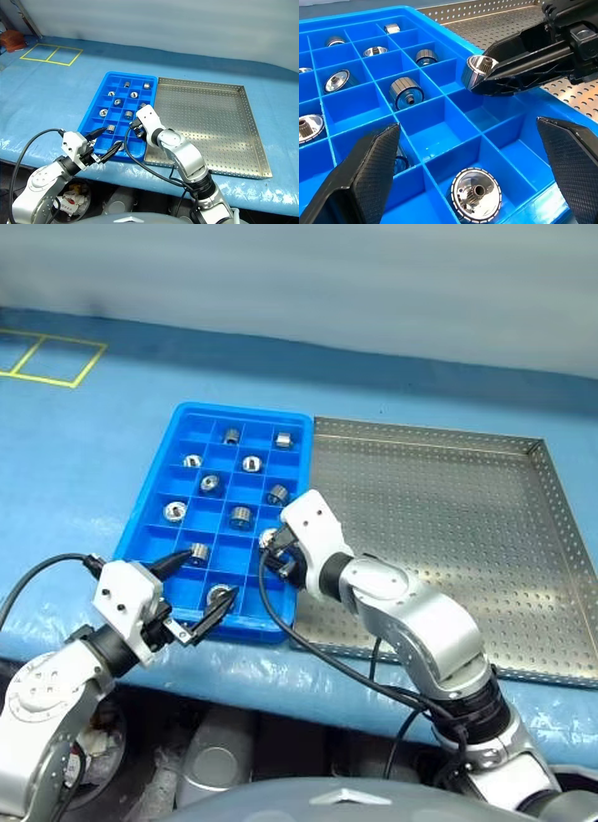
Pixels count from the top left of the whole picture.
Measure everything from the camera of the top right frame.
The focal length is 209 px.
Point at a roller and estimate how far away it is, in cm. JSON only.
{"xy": [476, 198], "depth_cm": 13.8}
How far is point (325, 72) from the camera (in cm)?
22.6
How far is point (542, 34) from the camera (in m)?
0.181
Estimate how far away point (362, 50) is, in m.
0.277
